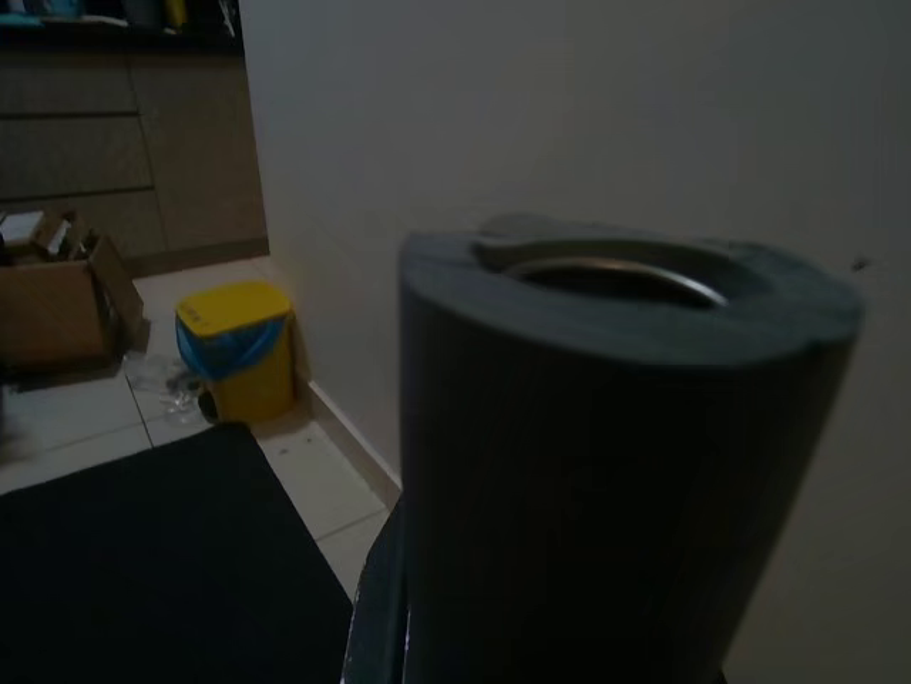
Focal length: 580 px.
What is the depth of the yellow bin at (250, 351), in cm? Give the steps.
Real size ≈ 22.4 cm
Endpoints: (182, 354), (291, 350)
Size in pixels = √((291 - 182)² + (354 - 350)²) = 109 px
Depth = focal length · real size / size in pixels = 580 · 22.4 / 109 = 119.2 cm
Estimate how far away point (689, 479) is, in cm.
9.0
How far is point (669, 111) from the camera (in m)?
0.445
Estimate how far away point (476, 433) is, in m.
0.073
